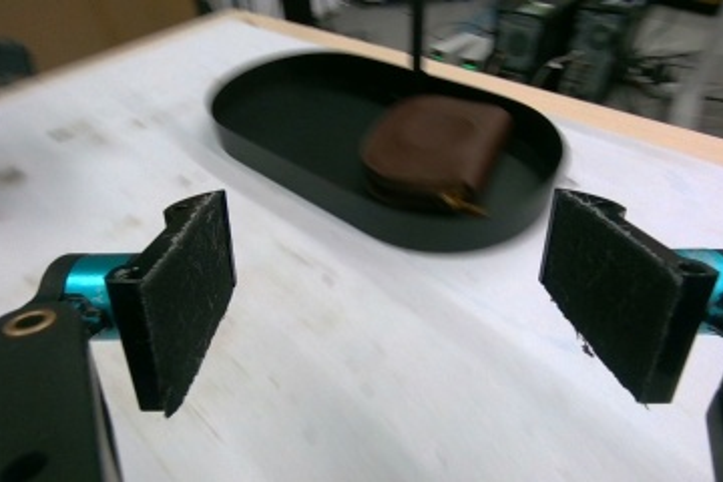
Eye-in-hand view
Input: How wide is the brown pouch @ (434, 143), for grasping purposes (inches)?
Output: Around 3.3 inches across.
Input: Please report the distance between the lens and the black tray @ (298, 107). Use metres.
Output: 0.401 metres, roughly.
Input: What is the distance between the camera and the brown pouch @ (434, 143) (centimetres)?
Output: That's 28.4 centimetres.
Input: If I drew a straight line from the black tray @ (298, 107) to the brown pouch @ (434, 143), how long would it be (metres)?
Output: Roughly 0.167 metres.
